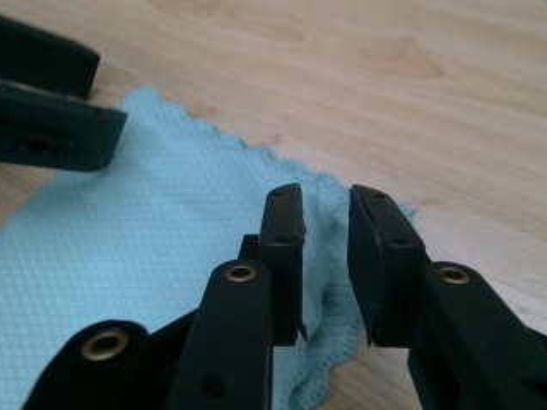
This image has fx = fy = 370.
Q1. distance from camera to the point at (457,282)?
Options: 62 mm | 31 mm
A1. 62 mm

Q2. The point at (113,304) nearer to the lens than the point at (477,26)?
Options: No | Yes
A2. Yes

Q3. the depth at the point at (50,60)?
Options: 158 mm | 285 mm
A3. 158 mm

